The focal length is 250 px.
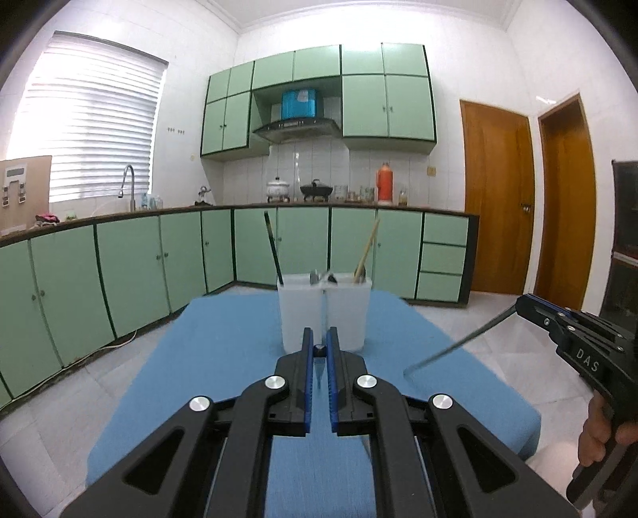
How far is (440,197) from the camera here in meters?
2.064

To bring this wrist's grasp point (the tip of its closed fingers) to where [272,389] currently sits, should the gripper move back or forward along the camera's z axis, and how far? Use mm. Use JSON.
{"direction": "back", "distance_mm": 58}

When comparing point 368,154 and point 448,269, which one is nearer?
point 448,269

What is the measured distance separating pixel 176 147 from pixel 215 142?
0.418 metres

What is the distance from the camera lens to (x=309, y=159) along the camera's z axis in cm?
232.6

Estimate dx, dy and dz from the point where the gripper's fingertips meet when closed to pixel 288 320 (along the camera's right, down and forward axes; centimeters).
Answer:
(-4.9, 4.1, 24.4)

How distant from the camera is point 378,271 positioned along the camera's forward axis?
6.190 ft

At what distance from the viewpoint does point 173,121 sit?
1718 millimetres

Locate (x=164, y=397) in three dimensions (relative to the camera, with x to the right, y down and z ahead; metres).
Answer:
(-0.213, 0.173, 0.253)

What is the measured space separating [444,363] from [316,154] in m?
2.372

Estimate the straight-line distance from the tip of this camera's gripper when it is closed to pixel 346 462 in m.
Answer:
0.175

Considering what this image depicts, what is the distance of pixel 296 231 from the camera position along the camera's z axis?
2.001m

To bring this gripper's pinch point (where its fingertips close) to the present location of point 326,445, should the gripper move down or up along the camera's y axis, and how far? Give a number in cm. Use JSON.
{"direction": "down", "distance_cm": 15.4}

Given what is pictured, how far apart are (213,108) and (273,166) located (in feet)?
3.207

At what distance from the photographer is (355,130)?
1.738 meters

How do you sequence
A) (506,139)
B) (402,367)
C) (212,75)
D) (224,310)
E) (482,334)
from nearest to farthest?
1. (402,367)
2. (224,310)
3. (482,334)
4. (506,139)
5. (212,75)

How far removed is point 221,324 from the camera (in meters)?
0.478

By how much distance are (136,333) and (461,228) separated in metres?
2.387

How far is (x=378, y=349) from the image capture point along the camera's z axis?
411 mm

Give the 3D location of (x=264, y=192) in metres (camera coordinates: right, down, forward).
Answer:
(-0.597, -0.870, 2.541)

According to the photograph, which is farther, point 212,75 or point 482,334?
point 212,75

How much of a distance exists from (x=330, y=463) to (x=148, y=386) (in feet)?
0.898

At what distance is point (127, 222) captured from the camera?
1077 mm

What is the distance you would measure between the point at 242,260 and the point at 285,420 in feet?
7.465

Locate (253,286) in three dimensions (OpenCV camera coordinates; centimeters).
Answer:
(-62.1, 14.2, 226.0)

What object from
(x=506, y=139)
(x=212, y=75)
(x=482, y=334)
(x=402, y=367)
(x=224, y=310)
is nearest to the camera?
(x=402, y=367)
